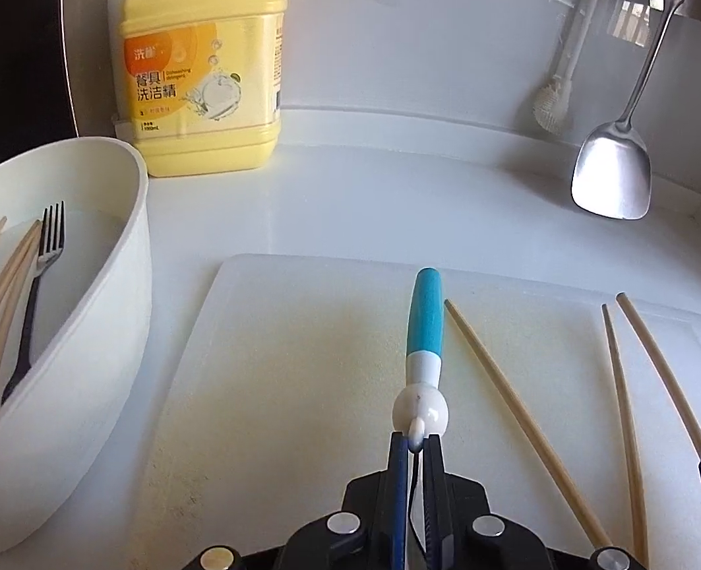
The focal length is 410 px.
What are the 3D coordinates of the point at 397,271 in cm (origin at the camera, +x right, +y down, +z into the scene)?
(2.8, -0.8, 24.2)

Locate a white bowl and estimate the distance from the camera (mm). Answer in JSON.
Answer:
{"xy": [84, 324], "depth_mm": 122}

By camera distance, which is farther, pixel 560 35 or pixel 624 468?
pixel 560 35

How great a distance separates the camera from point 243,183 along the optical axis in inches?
13.25

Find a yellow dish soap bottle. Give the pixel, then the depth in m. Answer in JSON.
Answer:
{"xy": [211, 60], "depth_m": 0.273}

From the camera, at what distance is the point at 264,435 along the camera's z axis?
0.526 ft

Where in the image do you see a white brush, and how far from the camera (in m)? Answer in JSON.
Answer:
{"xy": [554, 99], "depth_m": 0.344}

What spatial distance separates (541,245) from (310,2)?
1.002 feet

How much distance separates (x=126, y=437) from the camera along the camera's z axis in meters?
0.16

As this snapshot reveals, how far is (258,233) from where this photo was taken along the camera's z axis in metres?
0.28

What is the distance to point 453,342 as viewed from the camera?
20.2 centimetres

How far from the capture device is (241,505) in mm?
137

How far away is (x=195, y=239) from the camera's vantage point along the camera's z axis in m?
0.28

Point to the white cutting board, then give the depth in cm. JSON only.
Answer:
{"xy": [297, 351], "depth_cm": 19.4}

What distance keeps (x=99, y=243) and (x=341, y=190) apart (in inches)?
7.58

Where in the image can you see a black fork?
[36, 297]

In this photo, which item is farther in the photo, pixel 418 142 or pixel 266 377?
pixel 418 142

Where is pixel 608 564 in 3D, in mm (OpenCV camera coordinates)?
(45, 49, 48)

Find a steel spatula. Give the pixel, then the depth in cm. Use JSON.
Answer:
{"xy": [612, 165], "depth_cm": 31.6}

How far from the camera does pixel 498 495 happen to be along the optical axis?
0.14 metres

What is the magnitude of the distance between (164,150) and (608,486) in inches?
15.71

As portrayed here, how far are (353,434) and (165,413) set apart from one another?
0.09 meters

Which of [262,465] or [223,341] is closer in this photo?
[262,465]
